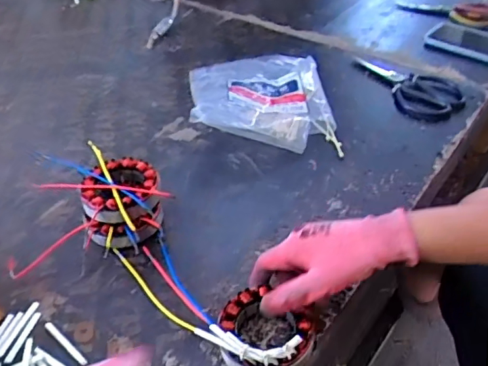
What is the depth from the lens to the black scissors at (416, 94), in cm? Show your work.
Edges: (355, 63), (460, 89)
Actual span parallel to the image plane ≈ 16.8 cm
Span in pixels = √((460 - 355)² + (89 - 63)²) = 108 px
Focal length ≈ 510 px
Depth = focal length × actual span / span in pixels = 510 × 16.8 / 108 = 79.3 cm
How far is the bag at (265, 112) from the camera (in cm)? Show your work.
Edges: (189, 119), (336, 124)
Actual span parallel to the image plane ≈ 21.9 cm
Span in pixels = √((336 - 189)² + (124 - 119)²) = 147 px
Depth = focal length × actual span / span in pixels = 510 × 21.9 / 147 = 76.0 cm
